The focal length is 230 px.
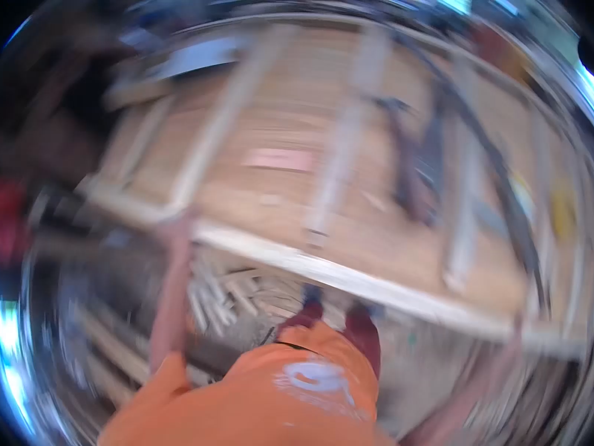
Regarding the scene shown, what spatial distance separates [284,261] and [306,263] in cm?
3.9

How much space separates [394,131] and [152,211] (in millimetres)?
593

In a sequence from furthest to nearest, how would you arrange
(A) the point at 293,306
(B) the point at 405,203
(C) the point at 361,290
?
(A) the point at 293,306 → (B) the point at 405,203 → (C) the point at 361,290

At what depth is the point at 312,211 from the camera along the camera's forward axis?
43.1 cm

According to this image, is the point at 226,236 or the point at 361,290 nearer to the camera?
the point at 361,290

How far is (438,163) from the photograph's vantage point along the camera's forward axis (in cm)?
42.2

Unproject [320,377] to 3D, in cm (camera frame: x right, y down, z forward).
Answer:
(3.9, 25.9, 31.9)

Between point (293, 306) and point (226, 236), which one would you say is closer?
point (226, 236)

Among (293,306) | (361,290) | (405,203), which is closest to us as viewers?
(361,290)

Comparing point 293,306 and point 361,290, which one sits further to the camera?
point 293,306

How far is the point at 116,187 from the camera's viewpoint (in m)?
0.533

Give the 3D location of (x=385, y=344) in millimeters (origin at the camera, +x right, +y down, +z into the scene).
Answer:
(597, 812, 1293)

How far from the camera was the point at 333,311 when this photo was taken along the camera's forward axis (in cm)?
145.3

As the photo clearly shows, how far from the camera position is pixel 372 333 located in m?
0.842

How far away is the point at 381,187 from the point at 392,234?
9.4 centimetres

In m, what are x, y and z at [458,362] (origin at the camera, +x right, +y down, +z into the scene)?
(1.234, 1.034, 1.158)

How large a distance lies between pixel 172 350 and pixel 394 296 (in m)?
0.403

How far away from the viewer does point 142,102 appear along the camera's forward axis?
21.37 inches

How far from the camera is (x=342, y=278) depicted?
37.9 centimetres

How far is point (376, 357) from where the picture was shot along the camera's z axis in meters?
0.633

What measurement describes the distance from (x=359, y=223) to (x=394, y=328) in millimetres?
1199

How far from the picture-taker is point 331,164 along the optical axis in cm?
43.3

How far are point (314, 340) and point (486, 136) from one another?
2.060 ft
